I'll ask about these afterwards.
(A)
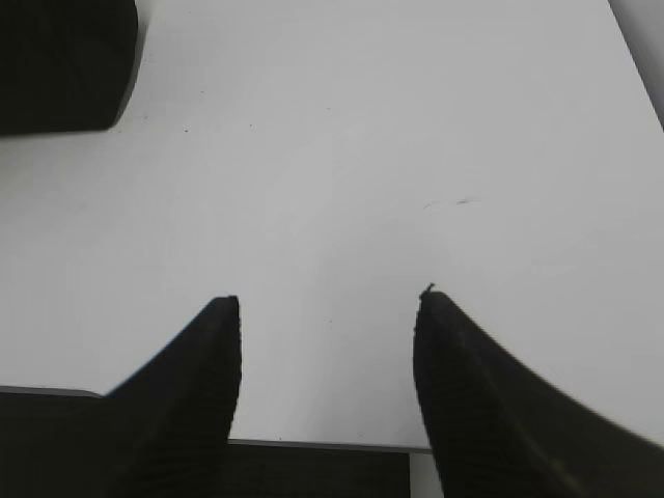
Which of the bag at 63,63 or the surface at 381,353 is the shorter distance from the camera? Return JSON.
{"answer": "surface at 381,353"}
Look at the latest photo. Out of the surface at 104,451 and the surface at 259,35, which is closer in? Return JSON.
{"answer": "surface at 104,451"}
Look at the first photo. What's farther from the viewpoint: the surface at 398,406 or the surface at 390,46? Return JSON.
{"answer": "surface at 390,46"}
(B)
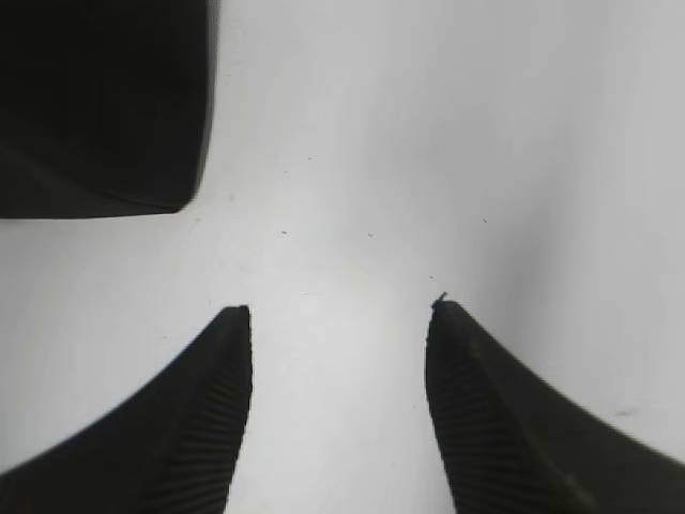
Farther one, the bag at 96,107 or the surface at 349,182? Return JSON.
{"answer": "surface at 349,182"}
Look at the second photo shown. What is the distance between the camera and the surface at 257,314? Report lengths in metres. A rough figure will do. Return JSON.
{"answer_m": 0.34}
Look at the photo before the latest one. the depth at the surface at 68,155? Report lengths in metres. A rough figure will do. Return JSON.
{"answer_m": 0.41}
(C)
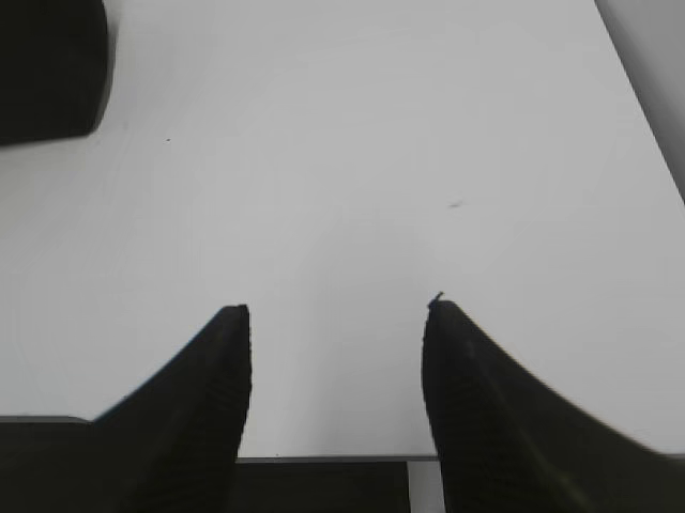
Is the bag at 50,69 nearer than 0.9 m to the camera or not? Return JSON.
{"answer": true}
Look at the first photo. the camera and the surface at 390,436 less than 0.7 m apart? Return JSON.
{"answer": true}
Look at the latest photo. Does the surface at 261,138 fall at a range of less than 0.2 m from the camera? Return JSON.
{"answer": false}
